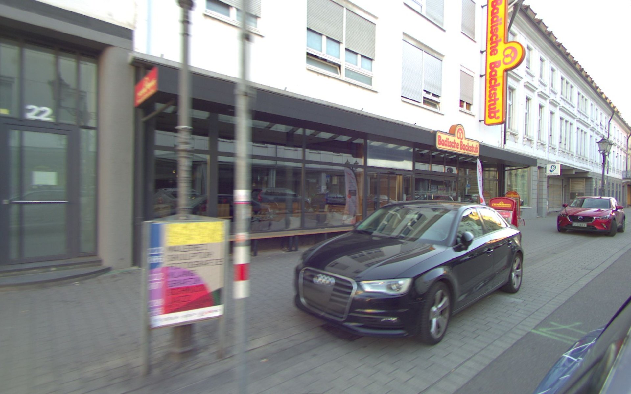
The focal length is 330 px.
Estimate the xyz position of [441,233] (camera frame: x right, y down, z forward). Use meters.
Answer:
(1.86, 0.55, 4.64)

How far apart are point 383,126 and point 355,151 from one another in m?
2.09

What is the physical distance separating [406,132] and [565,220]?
9.48 m

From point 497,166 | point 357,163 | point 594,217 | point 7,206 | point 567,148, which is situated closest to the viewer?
point 7,206

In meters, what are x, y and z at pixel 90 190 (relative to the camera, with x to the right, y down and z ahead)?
(-4.06, -0.06, 6.01)

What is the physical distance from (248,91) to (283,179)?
11684 mm

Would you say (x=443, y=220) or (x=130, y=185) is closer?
(x=443, y=220)

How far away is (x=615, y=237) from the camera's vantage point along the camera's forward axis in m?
11.6

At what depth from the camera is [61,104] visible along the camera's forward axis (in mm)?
5693

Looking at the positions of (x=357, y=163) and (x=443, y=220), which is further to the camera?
(x=357, y=163)

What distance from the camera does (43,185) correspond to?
18.3ft

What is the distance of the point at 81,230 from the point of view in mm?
5917

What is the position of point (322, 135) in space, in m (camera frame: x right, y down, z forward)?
(0.36, -1.79, 10.46)

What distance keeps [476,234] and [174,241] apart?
200 inches

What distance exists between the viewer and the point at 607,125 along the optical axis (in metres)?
35.0

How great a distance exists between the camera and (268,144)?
11.8 m

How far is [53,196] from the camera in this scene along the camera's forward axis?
566cm

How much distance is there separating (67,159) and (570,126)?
3235cm

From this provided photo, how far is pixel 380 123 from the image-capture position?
7.94 m

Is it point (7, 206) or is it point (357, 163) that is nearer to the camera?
point (7, 206)

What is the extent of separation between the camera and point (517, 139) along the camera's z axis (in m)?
18.3

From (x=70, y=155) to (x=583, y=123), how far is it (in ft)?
118

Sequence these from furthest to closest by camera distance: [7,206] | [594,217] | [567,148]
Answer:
[567,148]
[594,217]
[7,206]
